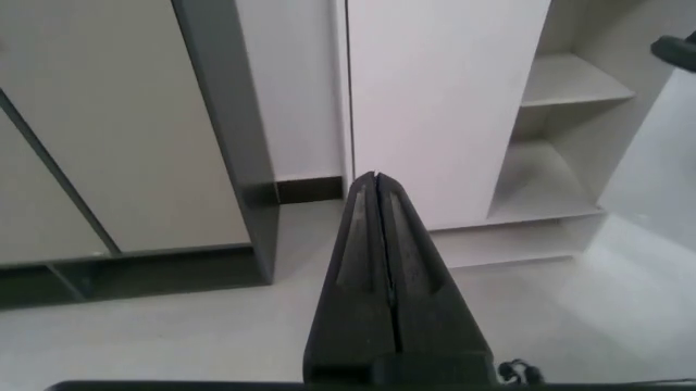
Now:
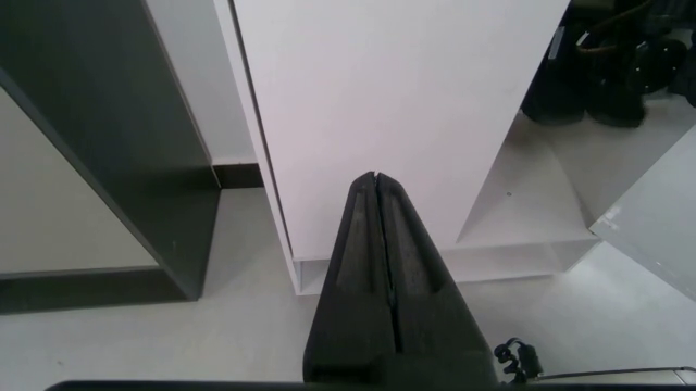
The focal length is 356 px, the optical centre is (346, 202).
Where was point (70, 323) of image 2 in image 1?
[167, 309]
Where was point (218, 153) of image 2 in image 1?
[281, 172]
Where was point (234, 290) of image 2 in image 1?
[301, 278]
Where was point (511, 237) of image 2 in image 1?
[531, 213]
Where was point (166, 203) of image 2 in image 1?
[256, 198]
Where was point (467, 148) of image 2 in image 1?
[491, 128]
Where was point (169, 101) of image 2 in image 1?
[254, 123]
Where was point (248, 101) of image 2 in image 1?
[345, 96]
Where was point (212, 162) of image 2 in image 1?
[276, 179]
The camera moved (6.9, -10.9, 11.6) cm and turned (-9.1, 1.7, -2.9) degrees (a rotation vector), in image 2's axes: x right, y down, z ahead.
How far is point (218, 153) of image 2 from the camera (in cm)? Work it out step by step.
Match in image 1: (281, 172)
Lens distortion: small
Without the rotation = (281, 172) rotated by (9.1, -1.7, 2.9) degrees = (271, 110)
Shift in x = 271 - 218 = 53 px
Pixels from centre = 271 - 346 = -75 px
Depth = (focal length · move right - pixels from centre · move ahead) / shift = (356 · 6.9 - (-75) · 11.6) / 53 = (2456.4 - (-870)) / 53 = 3326.4 / 53 = 62.8 cm
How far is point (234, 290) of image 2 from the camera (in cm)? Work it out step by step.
Match in image 1: (301, 278)
Lens distortion: small
Without the rotation = (301, 278) rotated by (9.1, -1.7, 2.9) degrees = (289, 218)
Shift in y = 218 - 290 = -72 px
Pixels from centre = 218 - 202 = 16 px
Depth = (focal length · move down - pixels from centre · move ahead) / shift = (356 · (-10.9) - 16 · 11.6) / (-72) = (-3880.4 - 185.6) / (-72) = -4066 / (-72) = 56.5 cm
